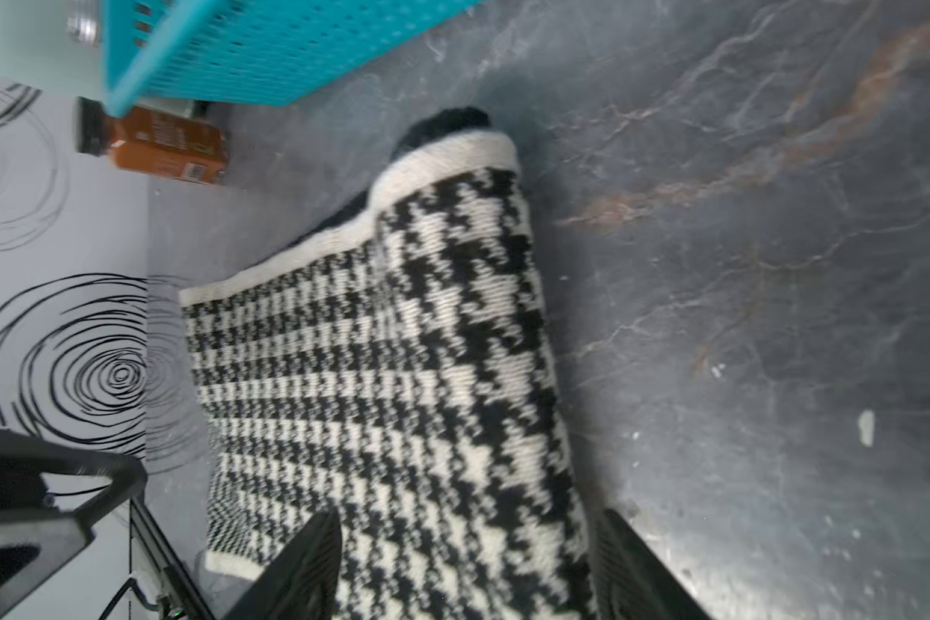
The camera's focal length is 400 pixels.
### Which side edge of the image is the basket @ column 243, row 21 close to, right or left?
left

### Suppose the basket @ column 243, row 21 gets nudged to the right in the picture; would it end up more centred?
yes

